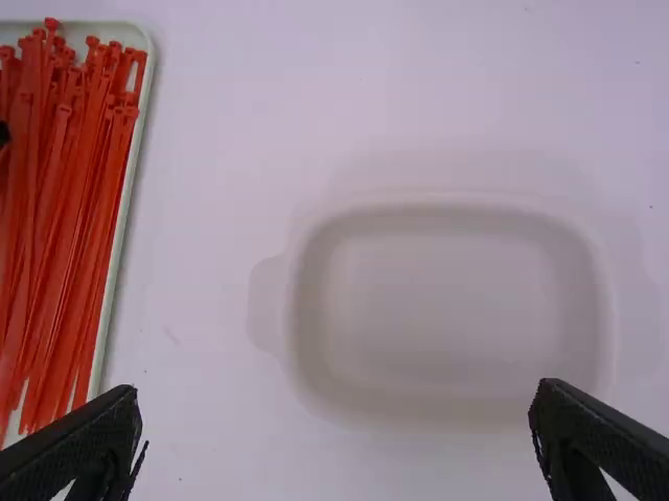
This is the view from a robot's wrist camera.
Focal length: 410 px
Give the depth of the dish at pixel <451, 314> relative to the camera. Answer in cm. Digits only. 28.1
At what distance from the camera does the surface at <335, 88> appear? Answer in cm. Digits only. 31.8
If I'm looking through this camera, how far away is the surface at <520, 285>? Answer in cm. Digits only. 27.7
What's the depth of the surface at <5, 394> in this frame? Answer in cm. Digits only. 31.2
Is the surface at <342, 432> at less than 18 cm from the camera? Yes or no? No
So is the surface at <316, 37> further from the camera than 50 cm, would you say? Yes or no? No
